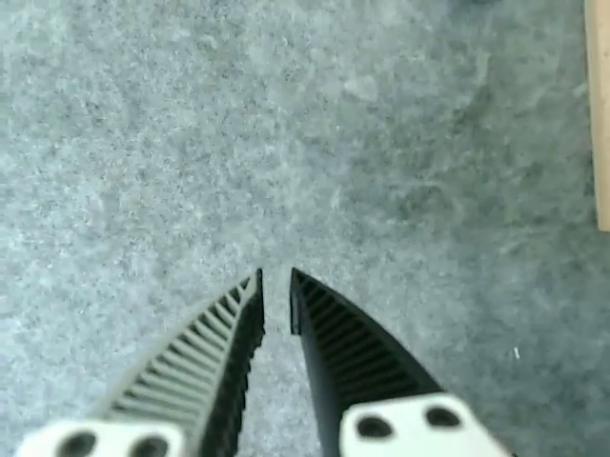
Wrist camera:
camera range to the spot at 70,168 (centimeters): 18.8
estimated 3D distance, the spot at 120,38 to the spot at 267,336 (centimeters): 13.8
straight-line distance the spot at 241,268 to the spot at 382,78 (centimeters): 9.5
